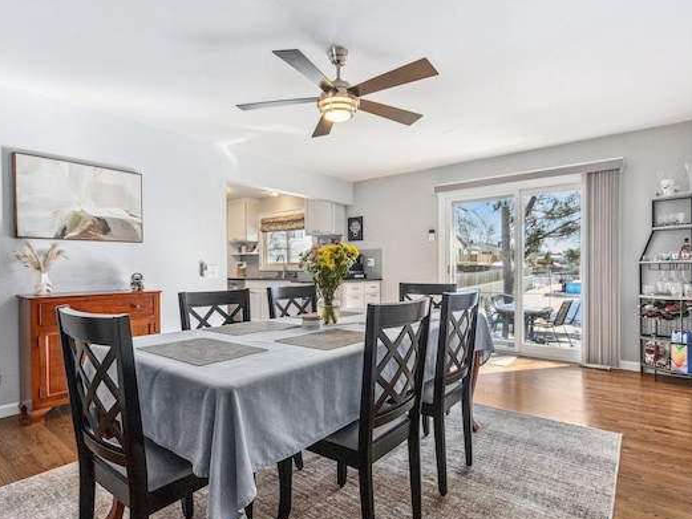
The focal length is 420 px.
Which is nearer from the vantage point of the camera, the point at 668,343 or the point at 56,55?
the point at 56,55

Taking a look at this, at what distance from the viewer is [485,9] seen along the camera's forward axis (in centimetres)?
221

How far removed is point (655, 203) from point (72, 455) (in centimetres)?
520

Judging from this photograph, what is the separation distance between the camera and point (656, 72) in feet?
9.89

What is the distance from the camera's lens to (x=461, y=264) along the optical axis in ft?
18.3

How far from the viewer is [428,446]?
2532 mm

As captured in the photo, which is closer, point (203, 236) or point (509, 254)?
point (203, 236)

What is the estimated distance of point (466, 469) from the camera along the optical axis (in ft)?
7.42

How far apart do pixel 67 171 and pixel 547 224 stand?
479 centimetres

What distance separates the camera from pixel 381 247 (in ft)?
20.2

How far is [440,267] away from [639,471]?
3.50 metres

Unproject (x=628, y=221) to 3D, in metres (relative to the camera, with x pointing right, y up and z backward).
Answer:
(2.82, 0.38, -4.38)

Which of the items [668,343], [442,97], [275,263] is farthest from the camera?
[275,263]

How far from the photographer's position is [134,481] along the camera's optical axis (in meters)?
1.20

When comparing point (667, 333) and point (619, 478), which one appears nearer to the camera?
point (619, 478)

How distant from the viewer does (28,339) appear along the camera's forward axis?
279 cm

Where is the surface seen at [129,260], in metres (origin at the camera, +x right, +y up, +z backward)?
(-1.91, -0.01, -3.62)

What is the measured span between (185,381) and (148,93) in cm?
258

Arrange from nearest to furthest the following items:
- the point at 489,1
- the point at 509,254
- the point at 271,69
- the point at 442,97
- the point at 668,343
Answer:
the point at 489,1, the point at 271,69, the point at 442,97, the point at 668,343, the point at 509,254

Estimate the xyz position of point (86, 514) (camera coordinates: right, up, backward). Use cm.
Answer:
(-90, -89, -140)

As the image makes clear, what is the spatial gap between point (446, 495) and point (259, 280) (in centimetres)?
472

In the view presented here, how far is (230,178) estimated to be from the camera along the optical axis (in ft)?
14.9

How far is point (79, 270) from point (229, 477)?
2.83m
